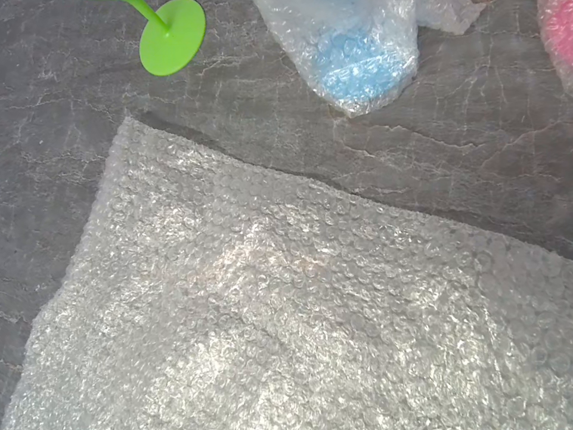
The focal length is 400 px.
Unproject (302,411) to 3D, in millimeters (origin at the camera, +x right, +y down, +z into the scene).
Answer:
(11, 122, 257)

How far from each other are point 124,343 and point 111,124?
0.638 feet

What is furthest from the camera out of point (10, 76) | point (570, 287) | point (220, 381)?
point (10, 76)

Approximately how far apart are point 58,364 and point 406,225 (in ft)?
1.03

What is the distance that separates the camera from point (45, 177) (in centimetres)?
42.0

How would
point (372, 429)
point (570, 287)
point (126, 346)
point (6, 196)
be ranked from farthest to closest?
point (6, 196), point (126, 346), point (372, 429), point (570, 287)

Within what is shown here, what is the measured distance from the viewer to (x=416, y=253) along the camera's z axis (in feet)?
0.83

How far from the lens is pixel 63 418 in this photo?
335 mm

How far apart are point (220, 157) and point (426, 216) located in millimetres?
172

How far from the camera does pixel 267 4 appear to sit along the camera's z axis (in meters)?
0.24

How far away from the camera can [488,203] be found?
0.799ft

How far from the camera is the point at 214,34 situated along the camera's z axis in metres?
0.38

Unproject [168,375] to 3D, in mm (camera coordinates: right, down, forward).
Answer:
(-89, 115, 305)

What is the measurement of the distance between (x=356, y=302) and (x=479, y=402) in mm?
90

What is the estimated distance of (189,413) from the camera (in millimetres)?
290

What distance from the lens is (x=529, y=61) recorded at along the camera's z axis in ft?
0.84

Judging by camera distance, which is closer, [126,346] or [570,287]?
[570,287]

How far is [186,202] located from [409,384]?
0.22 m

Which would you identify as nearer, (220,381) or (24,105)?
(220,381)

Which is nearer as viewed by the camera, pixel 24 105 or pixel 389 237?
pixel 389 237

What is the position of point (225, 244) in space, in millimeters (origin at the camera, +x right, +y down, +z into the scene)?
(-46, 22, 313)

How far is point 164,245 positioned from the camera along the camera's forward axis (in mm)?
338

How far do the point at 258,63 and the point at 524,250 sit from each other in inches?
9.56
